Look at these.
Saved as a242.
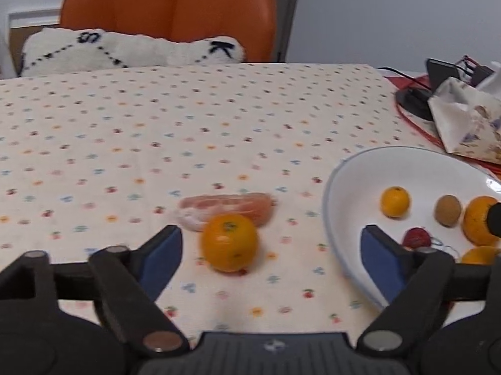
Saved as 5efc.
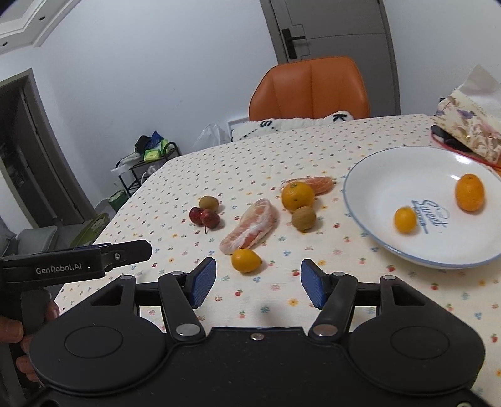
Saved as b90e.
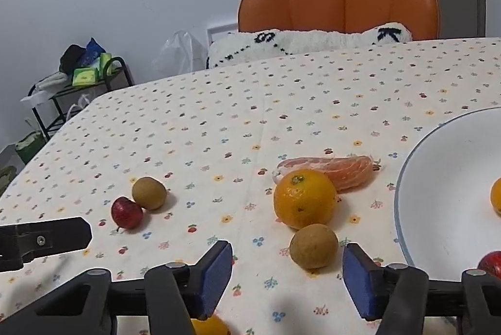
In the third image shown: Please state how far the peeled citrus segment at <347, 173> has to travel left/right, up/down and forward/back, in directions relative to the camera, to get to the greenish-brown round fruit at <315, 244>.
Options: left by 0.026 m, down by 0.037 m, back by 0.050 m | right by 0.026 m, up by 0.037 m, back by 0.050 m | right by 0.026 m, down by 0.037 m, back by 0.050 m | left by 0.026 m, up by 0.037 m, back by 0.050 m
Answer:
left by 0.026 m, down by 0.037 m, back by 0.050 m
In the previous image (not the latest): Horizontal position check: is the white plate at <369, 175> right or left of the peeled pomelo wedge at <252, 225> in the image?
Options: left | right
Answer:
right
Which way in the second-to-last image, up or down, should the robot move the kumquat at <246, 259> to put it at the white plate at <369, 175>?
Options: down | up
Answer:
up
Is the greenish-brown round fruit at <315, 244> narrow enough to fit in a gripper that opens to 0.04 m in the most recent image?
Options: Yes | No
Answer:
Yes
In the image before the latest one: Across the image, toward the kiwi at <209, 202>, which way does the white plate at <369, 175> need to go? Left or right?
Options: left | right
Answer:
left
